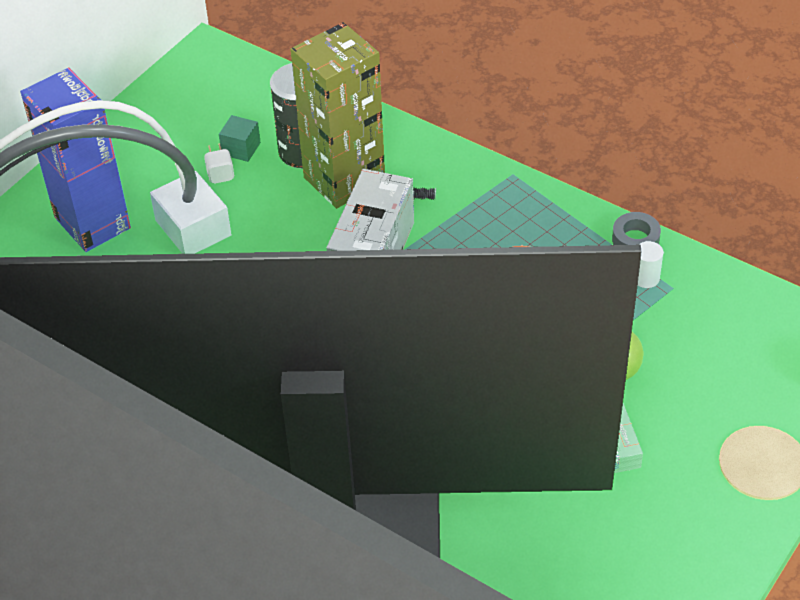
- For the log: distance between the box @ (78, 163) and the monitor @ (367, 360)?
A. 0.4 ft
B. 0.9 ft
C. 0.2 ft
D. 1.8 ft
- D.
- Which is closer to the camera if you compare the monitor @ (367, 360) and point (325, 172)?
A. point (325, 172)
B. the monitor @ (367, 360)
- B.
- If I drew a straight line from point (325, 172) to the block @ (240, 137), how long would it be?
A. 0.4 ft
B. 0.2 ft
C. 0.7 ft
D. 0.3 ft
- A.
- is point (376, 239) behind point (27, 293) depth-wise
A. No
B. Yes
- B.
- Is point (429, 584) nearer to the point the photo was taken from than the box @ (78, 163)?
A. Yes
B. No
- A.
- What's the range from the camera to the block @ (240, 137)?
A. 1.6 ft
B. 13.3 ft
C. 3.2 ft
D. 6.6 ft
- D.
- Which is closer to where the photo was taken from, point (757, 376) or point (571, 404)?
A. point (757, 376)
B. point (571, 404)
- B.
